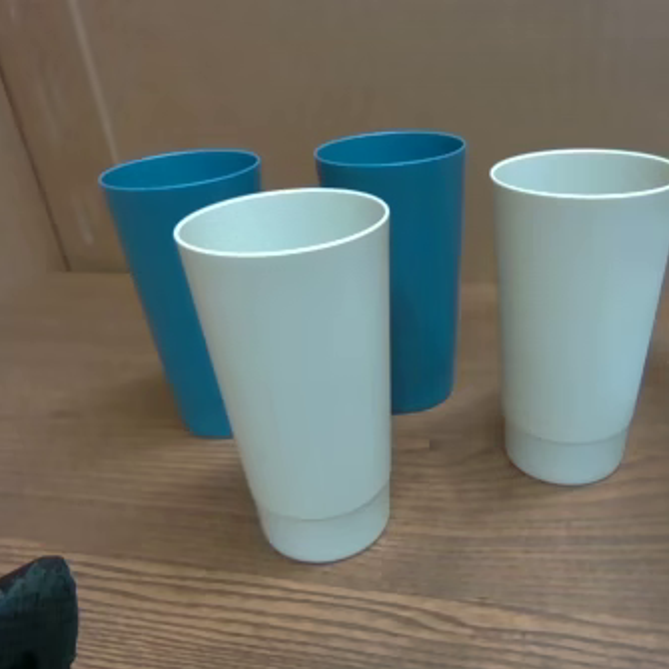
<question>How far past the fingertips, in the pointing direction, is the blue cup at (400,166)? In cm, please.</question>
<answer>29cm.</answer>
